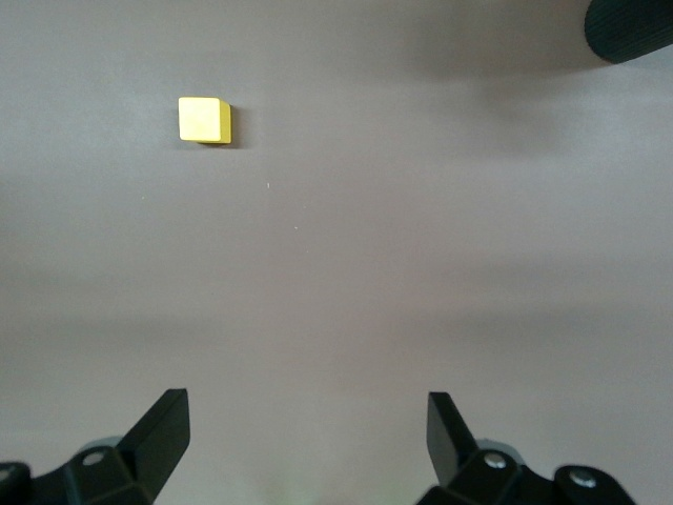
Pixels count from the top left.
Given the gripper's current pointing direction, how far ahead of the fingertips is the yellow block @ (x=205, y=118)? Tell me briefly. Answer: Looks like 34.6cm.
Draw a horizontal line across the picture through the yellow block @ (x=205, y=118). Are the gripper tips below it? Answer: Yes.
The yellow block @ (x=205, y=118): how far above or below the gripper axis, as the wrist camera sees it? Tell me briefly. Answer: Nudge it 18.4cm up.
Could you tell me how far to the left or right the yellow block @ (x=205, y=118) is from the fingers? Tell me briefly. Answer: Just about 14.6cm left.
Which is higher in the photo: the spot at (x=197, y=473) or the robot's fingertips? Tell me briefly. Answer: The robot's fingertips are higher in the photo.
